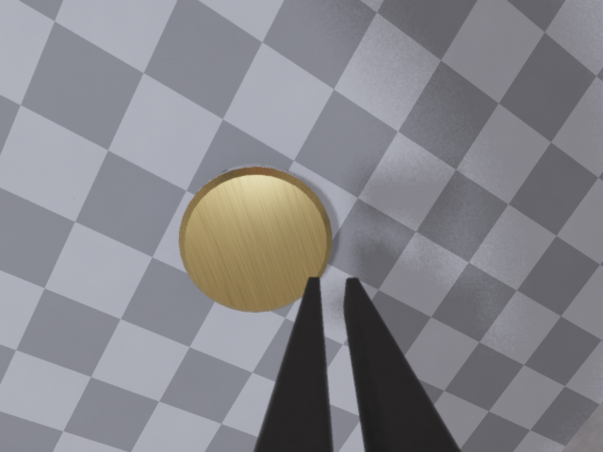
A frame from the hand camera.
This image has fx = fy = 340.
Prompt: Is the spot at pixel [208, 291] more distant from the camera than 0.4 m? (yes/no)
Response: no

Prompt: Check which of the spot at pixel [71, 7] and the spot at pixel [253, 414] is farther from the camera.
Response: the spot at pixel [253, 414]

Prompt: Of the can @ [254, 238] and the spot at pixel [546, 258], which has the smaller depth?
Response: the can @ [254, 238]

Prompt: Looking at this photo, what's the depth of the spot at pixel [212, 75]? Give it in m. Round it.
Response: 0.19 m

